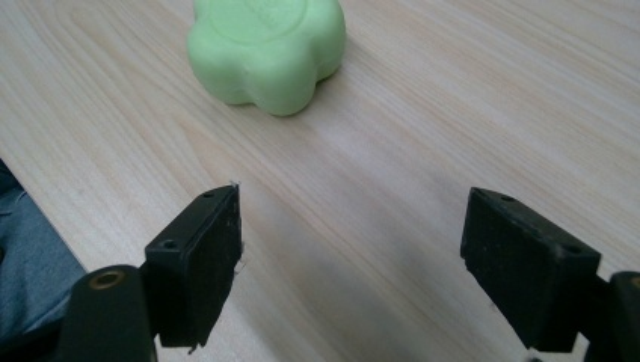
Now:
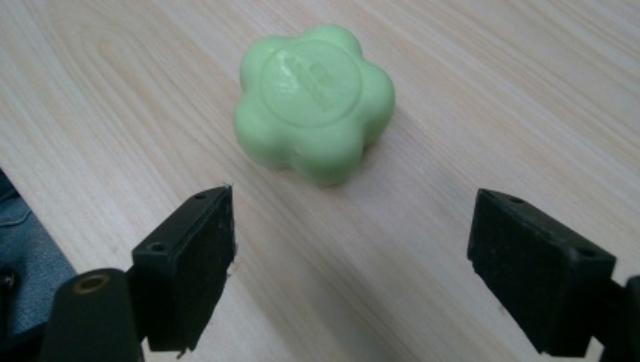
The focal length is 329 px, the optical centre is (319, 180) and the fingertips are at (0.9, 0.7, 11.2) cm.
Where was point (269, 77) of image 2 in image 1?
[218, 3]
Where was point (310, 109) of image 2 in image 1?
[256, 27]
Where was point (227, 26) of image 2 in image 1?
out of view
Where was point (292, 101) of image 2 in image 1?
[238, 21]
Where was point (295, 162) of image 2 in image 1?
[247, 84]
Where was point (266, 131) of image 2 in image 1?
[216, 53]
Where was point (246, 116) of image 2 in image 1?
[197, 41]
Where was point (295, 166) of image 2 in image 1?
[250, 93]
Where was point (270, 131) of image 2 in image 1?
[220, 53]
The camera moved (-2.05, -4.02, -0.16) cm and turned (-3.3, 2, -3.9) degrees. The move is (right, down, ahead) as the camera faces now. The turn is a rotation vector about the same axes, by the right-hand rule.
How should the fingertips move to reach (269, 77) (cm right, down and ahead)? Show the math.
In image 1: (218, 3)
Lens distortion: small
Without the rotation = (218, 3) rotated by (3.3, -2, 3.9) degrees = (215, -32)
Shift in y = -32 − 77 = -109 px
Pixels from centre = -32 − 180 = -212 px
Depth = (focal length × move down − pixels from centre × move ahead) / shift = (329 × (-4.02) − (-212) × (-0.16)) / (-109) = (-1322.58 − 33.92) / (-109) = -1356.5 / (-109) = 12.4 cm
Right of the camera = (x − centre x) × depth / focal length = (269 − 319) × 12.4 / 329 = -1.9 cm
Down from the camera = (y − centre y) × depth / focal length = (77 − 180) × 12.4 / 329 = -3.9 cm
Offset = (right, down, depth) − fingertips = (-1.9, -3.9, 12.4) − (0.9, 0.7, 11.2) = (-2.8, -4.6, 1.2) cm
Between the fingers? no
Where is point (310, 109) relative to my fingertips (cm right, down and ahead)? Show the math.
In image 1: (256, 27)
Lens distortion: small
Without the rotation = (256, 27) rotated by (3.3, -2, 3.9) degrees = (254, -2)
Shift in y = -2 − 109 = -111 px
Pixels from centre = -2 − 180 = -182 px
Depth = (focal length × move down − pixels from centre × move ahead) / shift = (329 × (-4.02) − (-182) × (-0.16)) / (-111) = (-1322.58 − 29.12) / (-111) = -1351.7 / (-111) = 12.2 cm
Right of the camera = (x − centre x) × depth / focal length = (310 − 319) × 12.2 / 329 = -0.3 cm
Down from the camera = (y − centre y) × depth / focal length = (109 − 180) × 12.2 / 329 = -2.6 cm
Offset = (right, down, depth) − fingertips = (-0.3, -2.6, 12.2) − (0.9, 0.7, 11.2) = (-1.2, -3.3, 1.0) cm
Between the fingers? no
